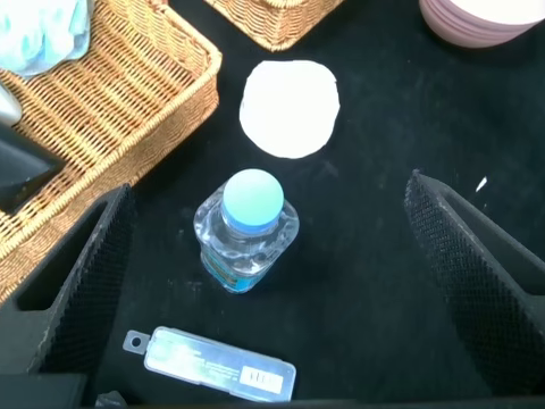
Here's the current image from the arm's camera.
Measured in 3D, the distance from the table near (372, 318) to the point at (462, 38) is 0.33 meters.
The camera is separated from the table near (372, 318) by 0.34 meters.
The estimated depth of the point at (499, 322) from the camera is 0.09 meters.
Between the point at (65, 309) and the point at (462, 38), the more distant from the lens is the point at (462, 38).
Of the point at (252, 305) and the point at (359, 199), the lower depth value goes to the point at (252, 305).
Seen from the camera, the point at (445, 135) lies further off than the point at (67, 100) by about 0.08 meters.
